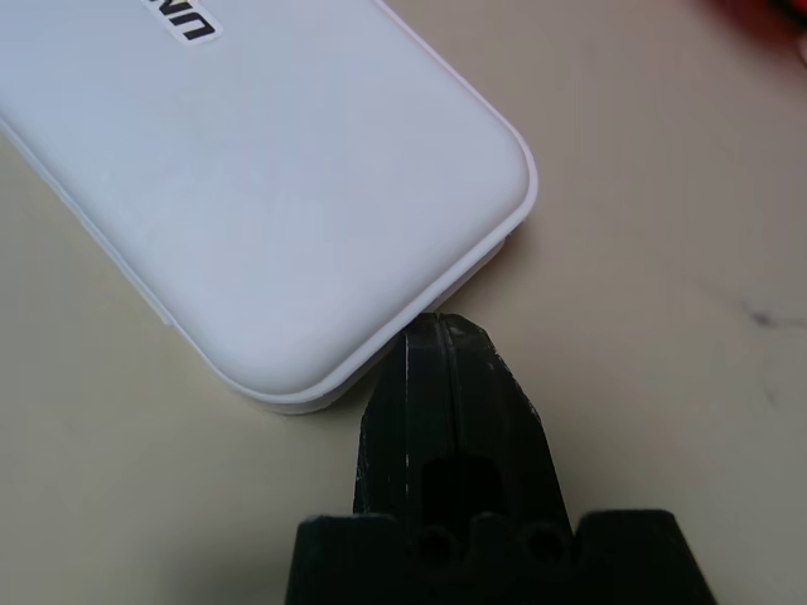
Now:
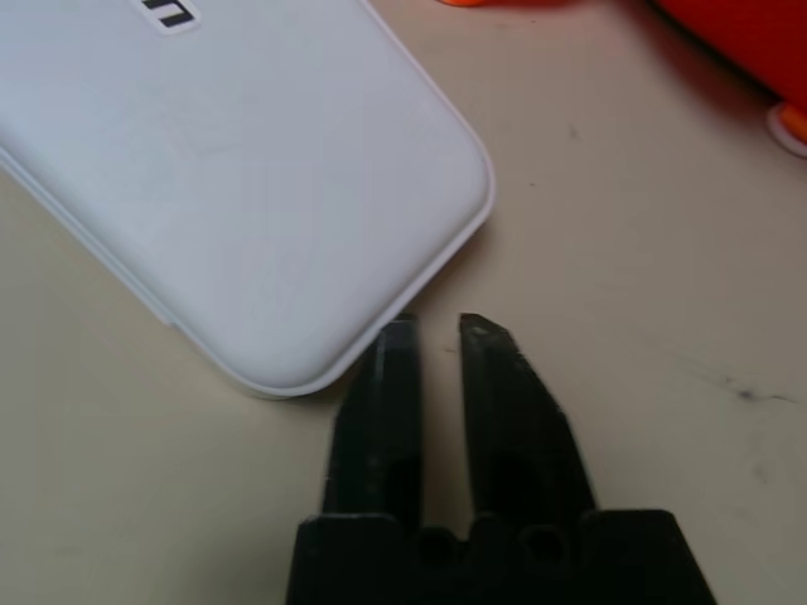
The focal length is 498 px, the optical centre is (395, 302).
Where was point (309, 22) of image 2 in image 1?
out of view
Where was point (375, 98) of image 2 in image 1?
out of view
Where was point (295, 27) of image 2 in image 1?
out of view
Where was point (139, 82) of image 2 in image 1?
out of view
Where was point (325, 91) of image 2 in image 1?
out of view
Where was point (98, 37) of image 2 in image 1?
out of view
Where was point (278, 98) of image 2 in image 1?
out of view
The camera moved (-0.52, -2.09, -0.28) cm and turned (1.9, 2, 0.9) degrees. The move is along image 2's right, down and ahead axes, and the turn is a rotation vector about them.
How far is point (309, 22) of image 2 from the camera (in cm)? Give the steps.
Same point in image 1: out of view, so can't triangulate
Depth ≈ 13.5 cm
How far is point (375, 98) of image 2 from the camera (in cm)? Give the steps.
Same point in image 1: out of view, so can't triangulate
Depth ≈ 13.4 cm
